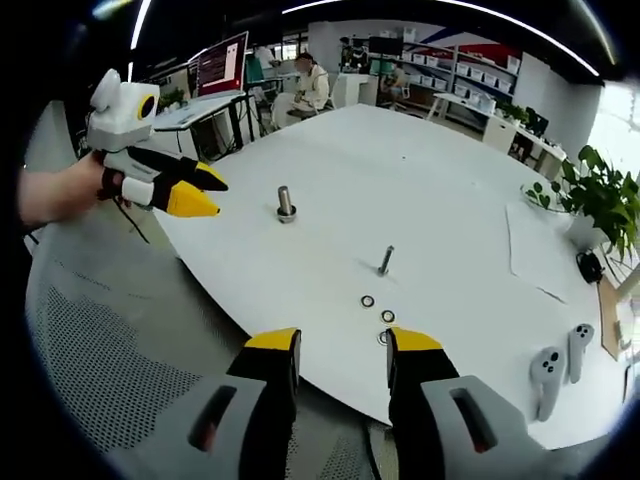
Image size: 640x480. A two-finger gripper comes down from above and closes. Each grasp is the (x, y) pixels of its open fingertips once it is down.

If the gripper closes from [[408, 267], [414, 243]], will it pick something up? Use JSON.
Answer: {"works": false, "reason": "misses"}

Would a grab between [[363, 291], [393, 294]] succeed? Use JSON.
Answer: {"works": false, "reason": "misses"}

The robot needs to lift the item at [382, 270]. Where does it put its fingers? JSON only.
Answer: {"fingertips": [[376, 257], [395, 264]]}

